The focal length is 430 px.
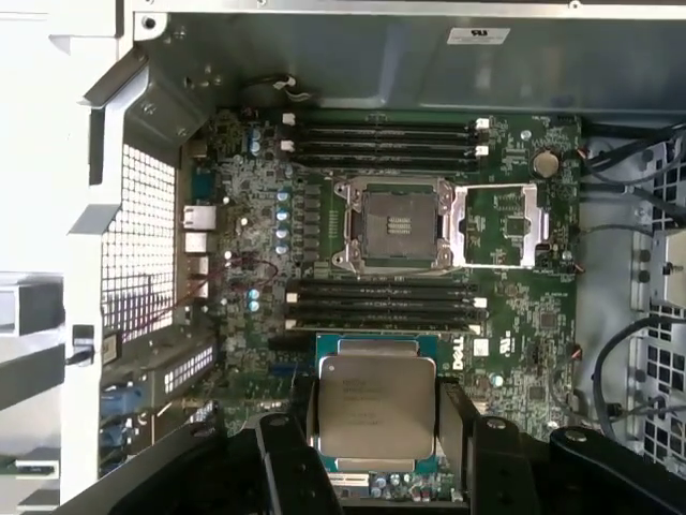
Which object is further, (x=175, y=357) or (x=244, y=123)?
(x=244, y=123)

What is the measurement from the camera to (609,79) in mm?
276

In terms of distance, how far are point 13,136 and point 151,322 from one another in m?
0.237

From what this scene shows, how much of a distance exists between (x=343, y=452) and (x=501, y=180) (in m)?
0.259

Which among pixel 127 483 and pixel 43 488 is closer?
pixel 127 483

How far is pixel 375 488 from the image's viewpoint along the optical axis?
32.8cm

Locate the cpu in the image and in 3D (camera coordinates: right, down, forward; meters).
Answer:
(377,406), at (0.012, 0.053, 0.155)

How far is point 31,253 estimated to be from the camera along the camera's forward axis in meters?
0.363

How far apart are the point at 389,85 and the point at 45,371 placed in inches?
13.37

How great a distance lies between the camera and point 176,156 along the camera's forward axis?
303 millimetres

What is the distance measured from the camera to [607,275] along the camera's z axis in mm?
355

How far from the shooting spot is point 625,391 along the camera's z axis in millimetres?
356

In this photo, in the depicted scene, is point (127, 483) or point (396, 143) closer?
point (127, 483)

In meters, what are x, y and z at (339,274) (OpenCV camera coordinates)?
(-0.004, 0.009, 0.338)

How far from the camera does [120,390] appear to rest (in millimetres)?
220

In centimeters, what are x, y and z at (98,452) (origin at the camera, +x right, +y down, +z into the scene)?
(-11.2, 8.6, 19.1)

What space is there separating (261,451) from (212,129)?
29.4 centimetres

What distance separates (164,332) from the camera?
28.6 centimetres
